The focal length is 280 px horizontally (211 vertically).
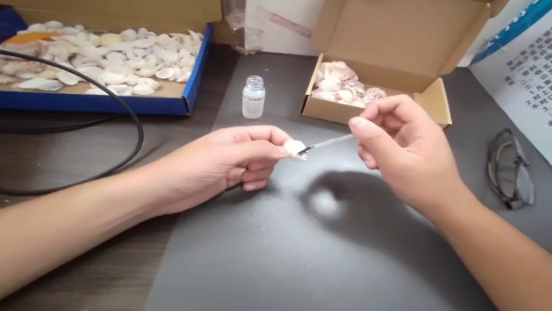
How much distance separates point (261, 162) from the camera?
228mm

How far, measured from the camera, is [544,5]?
32.4 cm

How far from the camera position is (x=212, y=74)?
1.218 ft

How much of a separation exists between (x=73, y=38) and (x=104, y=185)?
1.075 ft

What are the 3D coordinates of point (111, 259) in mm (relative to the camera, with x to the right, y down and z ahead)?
(-122, 102, 230)

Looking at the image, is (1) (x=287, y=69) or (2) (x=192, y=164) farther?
(1) (x=287, y=69)

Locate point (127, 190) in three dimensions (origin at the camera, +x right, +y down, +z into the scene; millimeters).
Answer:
(-97, 30, 194)

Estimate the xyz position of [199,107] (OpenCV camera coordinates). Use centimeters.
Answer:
(-9.1, -7.7, 33.0)

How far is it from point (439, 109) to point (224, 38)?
34.5cm

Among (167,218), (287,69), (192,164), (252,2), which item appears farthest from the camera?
(287,69)

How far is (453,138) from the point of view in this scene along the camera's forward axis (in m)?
0.40

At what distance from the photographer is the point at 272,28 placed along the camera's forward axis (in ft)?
1.22

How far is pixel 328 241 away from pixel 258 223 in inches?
2.46

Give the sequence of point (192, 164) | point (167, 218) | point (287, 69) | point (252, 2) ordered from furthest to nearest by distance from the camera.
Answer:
point (287, 69)
point (252, 2)
point (167, 218)
point (192, 164)

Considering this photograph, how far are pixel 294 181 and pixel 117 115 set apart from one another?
0.21 metres

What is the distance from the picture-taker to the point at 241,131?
234mm

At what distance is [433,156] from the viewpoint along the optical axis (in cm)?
19.3

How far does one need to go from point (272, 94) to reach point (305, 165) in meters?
0.14

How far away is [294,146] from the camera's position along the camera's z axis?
0.772ft

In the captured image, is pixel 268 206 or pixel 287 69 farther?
pixel 287 69

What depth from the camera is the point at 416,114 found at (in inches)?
8.02

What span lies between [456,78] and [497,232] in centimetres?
41.5
